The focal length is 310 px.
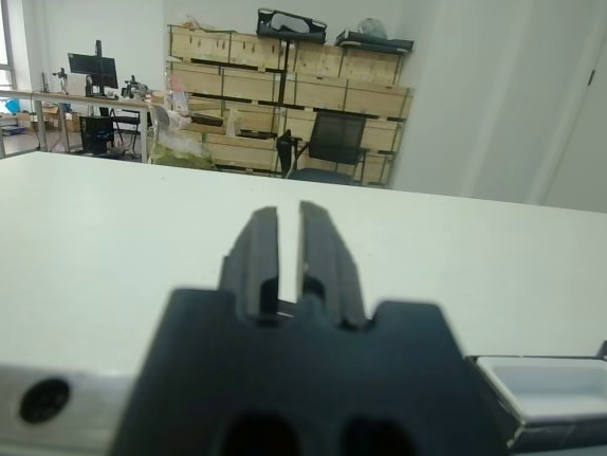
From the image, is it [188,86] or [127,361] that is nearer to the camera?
[127,361]

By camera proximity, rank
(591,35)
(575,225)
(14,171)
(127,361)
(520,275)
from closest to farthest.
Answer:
(127,361) < (520,275) < (14,171) < (575,225) < (591,35)

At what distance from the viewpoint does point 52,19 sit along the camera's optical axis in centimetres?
281.6

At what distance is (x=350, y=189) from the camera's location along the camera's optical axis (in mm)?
657

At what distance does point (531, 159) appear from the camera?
2462mm

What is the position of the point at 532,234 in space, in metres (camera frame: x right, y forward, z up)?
(0.379, 0.539, -0.011)

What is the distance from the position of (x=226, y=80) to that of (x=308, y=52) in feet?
2.20

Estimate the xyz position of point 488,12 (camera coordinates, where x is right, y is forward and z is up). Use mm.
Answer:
(1280, 2256, 1500)

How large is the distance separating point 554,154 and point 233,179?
2.75 metres

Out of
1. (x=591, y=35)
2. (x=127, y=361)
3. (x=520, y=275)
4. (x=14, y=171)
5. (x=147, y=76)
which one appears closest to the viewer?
(x=127, y=361)

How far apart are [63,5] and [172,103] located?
170.5cm

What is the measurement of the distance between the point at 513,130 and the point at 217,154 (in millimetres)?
2263

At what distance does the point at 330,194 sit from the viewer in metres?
0.61

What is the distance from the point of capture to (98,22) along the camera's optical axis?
9.178 ft

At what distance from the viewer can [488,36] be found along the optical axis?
229.3 cm

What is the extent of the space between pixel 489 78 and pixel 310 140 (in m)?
1.35

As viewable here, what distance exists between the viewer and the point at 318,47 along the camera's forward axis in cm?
245.7

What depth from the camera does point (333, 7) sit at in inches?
100.18

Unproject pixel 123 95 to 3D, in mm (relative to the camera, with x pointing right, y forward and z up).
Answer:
(-1671, 2828, 1227)

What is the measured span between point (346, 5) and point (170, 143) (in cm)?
176.8

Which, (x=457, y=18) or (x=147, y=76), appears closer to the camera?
(x=457, y=18)

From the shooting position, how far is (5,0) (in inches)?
116.58

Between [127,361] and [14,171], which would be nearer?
[127,361]
